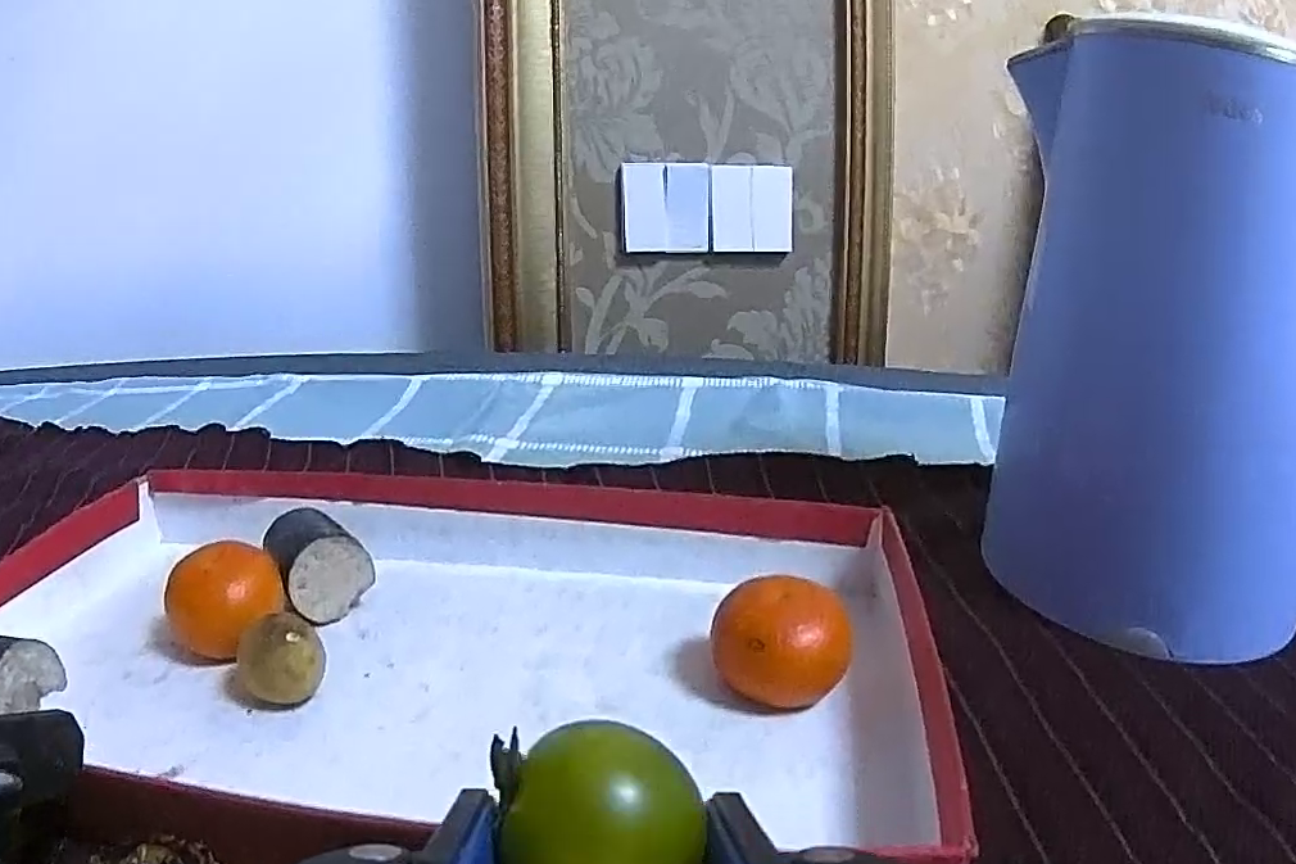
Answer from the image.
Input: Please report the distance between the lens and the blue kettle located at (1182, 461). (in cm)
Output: I'd say 29.0 cm.
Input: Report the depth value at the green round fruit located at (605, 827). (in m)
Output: That's 0.129 m.
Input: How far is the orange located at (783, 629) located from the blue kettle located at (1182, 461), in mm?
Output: Just about 161 mm.
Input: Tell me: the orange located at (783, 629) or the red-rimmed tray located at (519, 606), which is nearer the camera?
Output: That would be the orange.
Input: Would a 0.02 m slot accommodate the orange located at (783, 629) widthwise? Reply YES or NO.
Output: NO
